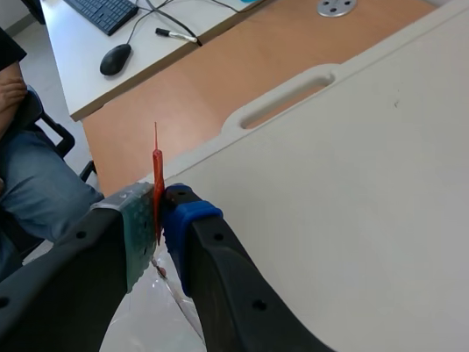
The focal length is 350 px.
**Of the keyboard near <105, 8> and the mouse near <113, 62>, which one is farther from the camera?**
The keyboard.

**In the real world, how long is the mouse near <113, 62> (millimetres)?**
98 mm.

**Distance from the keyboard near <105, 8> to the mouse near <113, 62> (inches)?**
11.3 in.

